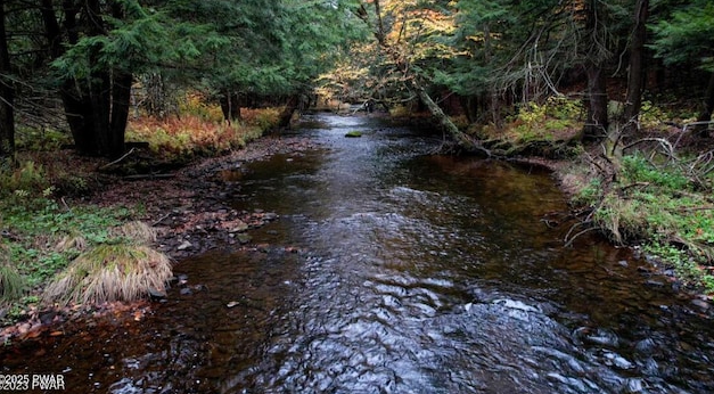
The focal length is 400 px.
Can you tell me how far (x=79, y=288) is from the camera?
18.1 feet

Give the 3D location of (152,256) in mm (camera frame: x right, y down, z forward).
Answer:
(-3214, 938, 6292)

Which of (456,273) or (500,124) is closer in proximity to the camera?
(456,273)

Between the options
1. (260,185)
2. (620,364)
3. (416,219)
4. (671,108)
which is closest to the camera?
(620,364)

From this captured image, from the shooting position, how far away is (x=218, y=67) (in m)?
11.2

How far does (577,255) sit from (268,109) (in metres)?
26.4

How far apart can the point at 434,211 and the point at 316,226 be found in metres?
3.01

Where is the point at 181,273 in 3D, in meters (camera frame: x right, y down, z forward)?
(-2.87, 1.26, 6.57)

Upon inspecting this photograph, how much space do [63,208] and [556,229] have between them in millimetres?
10158

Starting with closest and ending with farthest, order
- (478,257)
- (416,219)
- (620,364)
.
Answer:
(620,364), (478,257), (416,219)

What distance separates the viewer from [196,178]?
43.3 feet

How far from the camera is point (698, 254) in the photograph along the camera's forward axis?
6.55 meters

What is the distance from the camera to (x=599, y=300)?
5.76 m

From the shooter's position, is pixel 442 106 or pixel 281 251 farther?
pixel 442 106

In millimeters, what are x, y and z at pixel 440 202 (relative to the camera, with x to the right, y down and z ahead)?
(2236, 138, 10770)

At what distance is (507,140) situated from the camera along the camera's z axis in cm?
1760

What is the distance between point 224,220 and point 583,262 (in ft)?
24.0

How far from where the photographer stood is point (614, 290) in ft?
19.7

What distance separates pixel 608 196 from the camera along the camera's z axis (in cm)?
826

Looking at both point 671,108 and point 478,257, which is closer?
point 478,257

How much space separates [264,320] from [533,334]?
3.45 metres

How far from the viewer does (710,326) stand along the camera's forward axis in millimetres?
5066

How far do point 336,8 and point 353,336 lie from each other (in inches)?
436
